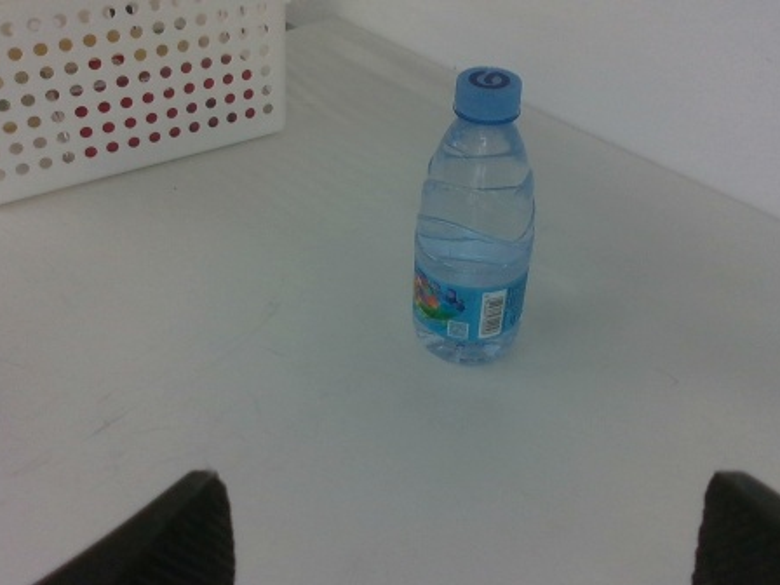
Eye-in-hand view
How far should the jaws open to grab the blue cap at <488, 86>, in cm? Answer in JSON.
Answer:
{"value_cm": 3.0}
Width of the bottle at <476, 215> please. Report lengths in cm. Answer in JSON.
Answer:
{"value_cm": 5.8}
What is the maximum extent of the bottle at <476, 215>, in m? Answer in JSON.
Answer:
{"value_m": 0.163}
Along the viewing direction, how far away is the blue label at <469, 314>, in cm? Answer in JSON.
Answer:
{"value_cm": 42.1}
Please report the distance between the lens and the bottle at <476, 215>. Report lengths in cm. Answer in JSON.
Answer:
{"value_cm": 38.6}
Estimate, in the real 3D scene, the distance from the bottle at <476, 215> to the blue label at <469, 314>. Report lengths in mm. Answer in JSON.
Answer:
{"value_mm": 60}
